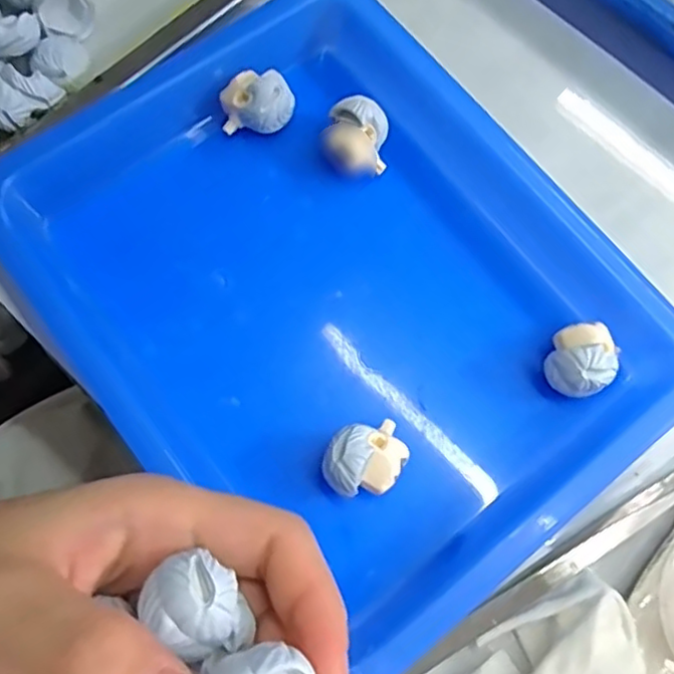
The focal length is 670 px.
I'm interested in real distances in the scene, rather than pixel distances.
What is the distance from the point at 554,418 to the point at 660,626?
74mm

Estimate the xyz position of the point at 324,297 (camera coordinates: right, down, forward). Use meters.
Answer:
(-0.005, -0.015, 0.255)

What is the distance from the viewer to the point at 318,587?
0.157 m

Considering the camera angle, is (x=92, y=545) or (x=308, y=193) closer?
(x=92, y=545)

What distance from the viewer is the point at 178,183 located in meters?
0.262

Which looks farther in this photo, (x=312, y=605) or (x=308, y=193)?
(x=308, y=193)

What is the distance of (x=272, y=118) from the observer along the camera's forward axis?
25.9cm

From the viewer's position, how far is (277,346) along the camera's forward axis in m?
0.251

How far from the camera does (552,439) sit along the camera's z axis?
243 mm

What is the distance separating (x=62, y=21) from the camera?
273 mm

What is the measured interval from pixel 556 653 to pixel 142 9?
29.7cm

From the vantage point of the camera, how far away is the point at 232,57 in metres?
0.262

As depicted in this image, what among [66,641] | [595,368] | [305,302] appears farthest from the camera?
[305,302]

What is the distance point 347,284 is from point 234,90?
8.7 centimetres

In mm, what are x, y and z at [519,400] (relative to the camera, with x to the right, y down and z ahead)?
(68, 23, 247)

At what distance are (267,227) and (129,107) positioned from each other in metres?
0.068

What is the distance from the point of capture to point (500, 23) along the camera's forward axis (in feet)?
0.994

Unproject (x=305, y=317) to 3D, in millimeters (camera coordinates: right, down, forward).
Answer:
(-12, -7, 254)

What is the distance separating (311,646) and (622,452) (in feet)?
0.411

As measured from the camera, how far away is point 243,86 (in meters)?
0.257

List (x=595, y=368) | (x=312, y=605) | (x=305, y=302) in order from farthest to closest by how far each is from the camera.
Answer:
(x=305, y=302) → (x=595, y=368) → (x=312, y=605)

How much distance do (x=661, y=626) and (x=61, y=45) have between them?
1.021 feet

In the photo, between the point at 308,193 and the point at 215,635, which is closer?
the point at 215,635
